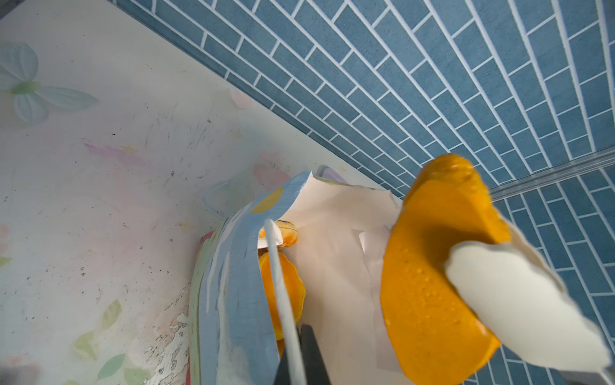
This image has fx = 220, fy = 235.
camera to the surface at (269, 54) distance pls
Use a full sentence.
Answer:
The surface at (269, 54) sits 449mm from the camera.
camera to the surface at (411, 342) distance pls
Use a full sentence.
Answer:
The surface at (411, 342) sits 127mm from the camera.
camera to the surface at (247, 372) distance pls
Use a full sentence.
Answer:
The surface at (247, 372) sits 105mm from the camera.
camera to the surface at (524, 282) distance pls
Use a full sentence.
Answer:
The surface at (524, 282) sits 81mm from the camera.
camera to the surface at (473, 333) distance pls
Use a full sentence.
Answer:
The surface at (473, 333) sits 102mm from the camera.
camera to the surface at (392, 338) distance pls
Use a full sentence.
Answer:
The surface at (392, 338) sits 137mm from the camera.
